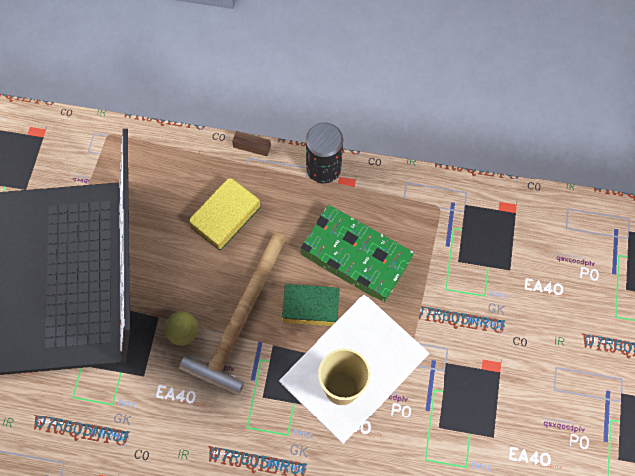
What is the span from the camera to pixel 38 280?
1469mm

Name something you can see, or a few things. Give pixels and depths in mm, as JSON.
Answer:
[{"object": "hammer", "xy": [235, 326], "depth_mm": 1427}, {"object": "can", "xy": [323, 153], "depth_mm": 1438}]

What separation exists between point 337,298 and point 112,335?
0.390 metres

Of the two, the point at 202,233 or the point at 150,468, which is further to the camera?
the point at 202,233

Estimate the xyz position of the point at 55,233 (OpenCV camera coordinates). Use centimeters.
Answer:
(-46.9, -0.8, 150.0)

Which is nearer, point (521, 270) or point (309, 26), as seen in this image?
point (521, 270)

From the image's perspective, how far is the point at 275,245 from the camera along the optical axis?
148.0cm

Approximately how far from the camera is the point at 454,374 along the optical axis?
1426 mm

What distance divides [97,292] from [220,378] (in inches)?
10.64

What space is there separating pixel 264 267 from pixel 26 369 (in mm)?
435

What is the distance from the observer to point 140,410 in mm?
1402

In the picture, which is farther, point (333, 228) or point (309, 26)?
point (309, 26)

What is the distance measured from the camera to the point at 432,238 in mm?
1514

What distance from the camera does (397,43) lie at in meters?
2.493

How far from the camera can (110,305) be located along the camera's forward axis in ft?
4.767

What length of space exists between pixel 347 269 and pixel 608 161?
121.7 cm

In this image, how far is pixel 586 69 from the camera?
2.464m

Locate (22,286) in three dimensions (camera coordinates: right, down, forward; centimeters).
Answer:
(-51.5, 8.4, 146.5)
